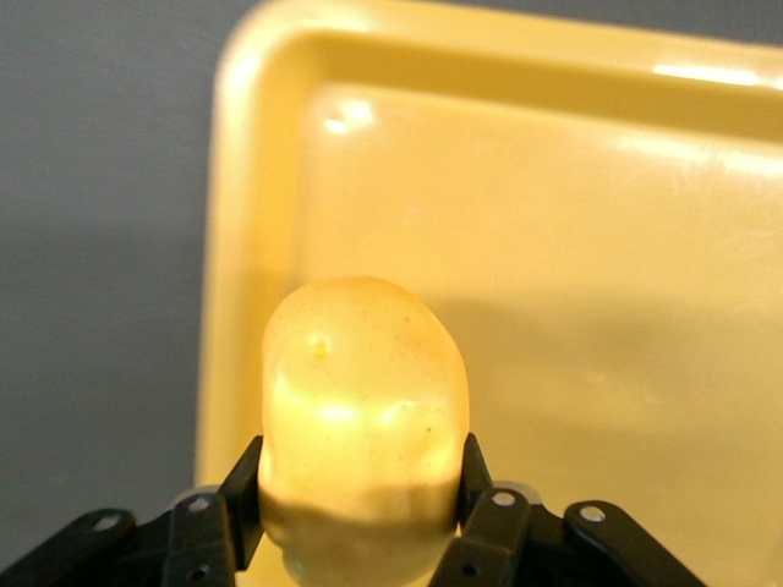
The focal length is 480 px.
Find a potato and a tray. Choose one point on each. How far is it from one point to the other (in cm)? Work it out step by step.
Potato: pixel (365, 409), depth: about 12.3 cm
Tray: pixel (569, 182), depth: about 19.6 cm
Difference in the image plane: about 11.1 cm
Depth difference = 19.6 - 12.3 = 7.3 cm
Distance = sqrt(difference in the image plane^2 + depth difference^2) = sqrt(11.1^2 + 7.3^2) = 13.3 cm
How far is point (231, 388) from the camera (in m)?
0.20
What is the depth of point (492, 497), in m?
0.12
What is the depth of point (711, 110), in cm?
17.5
